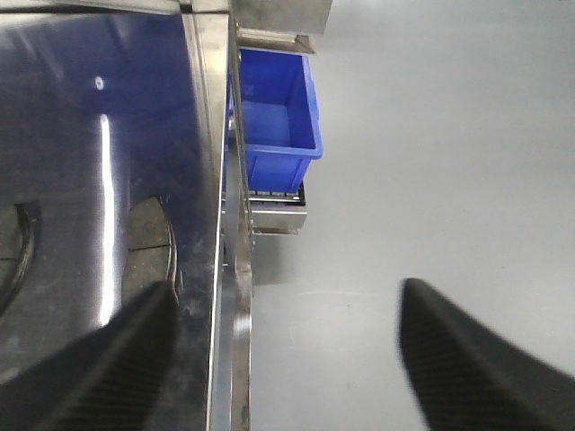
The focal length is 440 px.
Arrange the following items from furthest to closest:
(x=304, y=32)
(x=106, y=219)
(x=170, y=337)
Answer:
(x=304, y=32) > (x=106, y=219) > (x=170, y=337)

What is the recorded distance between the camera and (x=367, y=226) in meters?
1.454

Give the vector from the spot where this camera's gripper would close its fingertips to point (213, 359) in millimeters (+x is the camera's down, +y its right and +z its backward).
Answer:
(80, -52, -190)

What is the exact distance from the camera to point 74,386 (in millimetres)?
73

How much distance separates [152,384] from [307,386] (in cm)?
113.6

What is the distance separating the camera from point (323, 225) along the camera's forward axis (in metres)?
1.421

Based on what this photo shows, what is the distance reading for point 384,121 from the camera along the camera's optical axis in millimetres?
1825

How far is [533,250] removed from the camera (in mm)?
1480

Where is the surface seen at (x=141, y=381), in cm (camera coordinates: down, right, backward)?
(2.8, -2.3, -7.1)

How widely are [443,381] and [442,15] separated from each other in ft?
9.003

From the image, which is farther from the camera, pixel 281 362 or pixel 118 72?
pixel 281 362

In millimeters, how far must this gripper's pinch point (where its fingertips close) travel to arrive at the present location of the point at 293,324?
1157

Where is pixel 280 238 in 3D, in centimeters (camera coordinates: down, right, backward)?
(11.4, -2.3, -137.9)

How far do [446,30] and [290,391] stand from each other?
81.45 inches

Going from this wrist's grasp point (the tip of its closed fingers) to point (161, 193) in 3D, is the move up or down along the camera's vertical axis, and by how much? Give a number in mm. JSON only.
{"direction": "up", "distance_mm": 38}

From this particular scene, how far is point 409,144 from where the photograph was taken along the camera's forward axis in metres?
1.748

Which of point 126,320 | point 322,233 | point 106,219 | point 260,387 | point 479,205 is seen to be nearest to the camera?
point 126,320

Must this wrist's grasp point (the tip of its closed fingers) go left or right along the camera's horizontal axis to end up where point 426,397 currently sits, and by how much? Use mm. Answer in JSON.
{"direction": "right", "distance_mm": 33}

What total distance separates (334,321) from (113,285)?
99.4cm

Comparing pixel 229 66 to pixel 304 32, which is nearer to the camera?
pixel 229 66

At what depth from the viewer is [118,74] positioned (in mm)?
490

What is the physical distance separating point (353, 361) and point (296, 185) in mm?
503

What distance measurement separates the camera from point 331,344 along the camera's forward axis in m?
1.194

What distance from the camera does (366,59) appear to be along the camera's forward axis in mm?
2153

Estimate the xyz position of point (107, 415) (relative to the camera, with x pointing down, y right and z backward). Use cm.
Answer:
(2.9, -2.5, -6.1)

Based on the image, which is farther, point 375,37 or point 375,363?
point 375,37

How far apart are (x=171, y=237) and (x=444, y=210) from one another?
1340 mm
